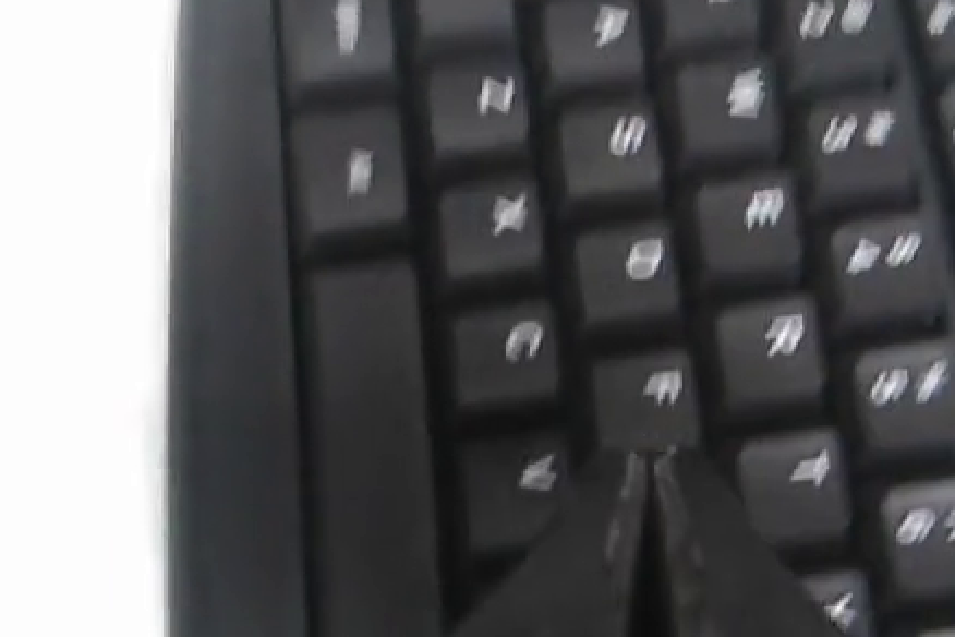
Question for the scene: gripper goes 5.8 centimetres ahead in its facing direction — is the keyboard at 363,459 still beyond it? No.
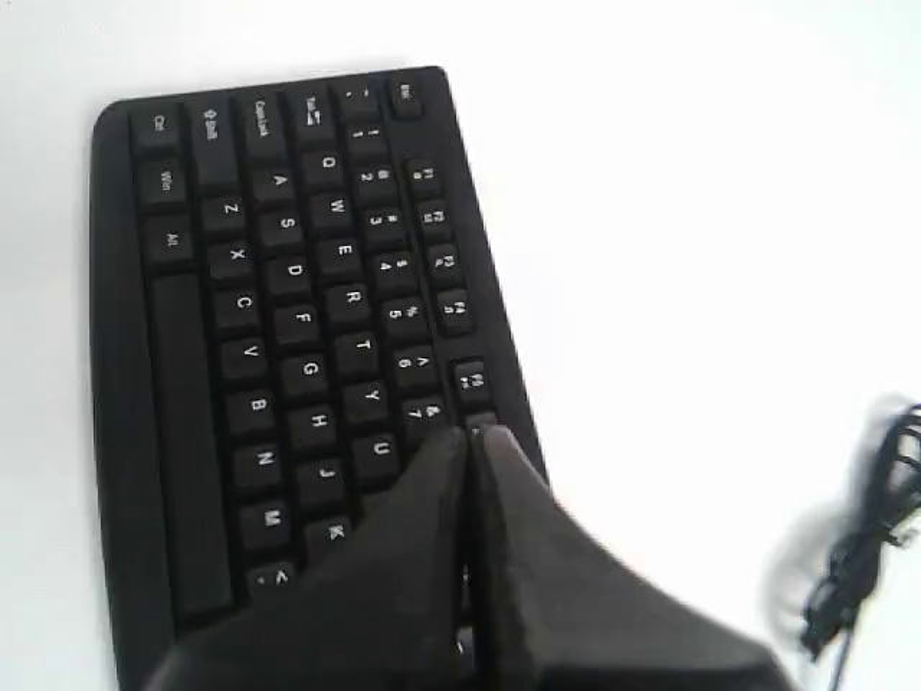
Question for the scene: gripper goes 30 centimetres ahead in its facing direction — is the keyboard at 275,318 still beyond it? No.
